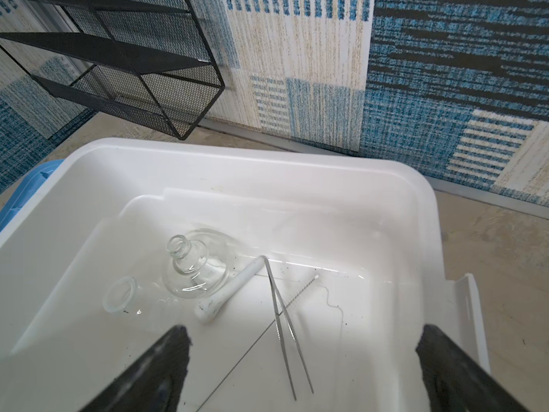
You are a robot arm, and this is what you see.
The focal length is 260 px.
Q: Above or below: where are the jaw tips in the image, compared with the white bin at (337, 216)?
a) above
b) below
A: b)
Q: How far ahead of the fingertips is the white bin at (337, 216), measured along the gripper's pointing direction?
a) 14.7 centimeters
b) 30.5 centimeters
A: a)
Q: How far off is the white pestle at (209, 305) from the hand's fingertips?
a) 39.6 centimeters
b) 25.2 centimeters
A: b)
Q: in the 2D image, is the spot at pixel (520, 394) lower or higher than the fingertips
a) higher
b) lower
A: b)
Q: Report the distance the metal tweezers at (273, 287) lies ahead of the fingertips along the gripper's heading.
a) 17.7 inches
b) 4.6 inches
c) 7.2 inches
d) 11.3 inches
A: c)
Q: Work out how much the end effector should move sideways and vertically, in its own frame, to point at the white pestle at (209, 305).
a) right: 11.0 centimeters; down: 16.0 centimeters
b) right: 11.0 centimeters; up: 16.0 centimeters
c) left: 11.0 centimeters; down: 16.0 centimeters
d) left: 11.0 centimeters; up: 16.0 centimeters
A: c)
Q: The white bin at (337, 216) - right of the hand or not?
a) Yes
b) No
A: a)
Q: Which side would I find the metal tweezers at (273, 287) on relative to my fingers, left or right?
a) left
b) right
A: a)
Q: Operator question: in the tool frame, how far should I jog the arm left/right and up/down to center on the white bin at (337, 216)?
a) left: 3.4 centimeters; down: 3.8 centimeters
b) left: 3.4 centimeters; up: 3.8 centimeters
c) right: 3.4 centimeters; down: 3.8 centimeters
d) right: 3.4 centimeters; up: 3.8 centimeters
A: c)
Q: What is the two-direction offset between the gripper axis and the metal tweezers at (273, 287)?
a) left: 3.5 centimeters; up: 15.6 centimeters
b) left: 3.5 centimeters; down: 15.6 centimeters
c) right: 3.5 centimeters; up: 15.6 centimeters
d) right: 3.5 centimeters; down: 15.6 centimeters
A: b)
